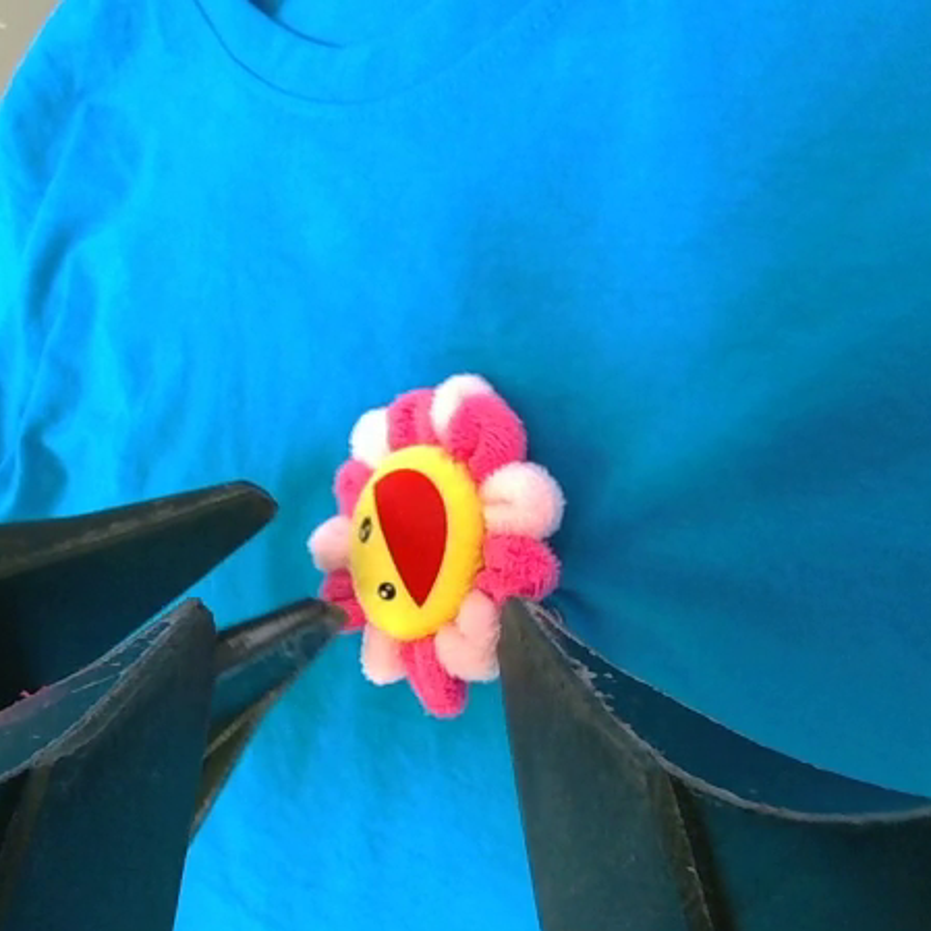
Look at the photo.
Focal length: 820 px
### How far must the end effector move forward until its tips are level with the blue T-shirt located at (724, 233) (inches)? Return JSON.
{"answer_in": 1.8}

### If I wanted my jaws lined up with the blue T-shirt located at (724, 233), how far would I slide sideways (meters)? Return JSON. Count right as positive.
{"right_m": 0.065}

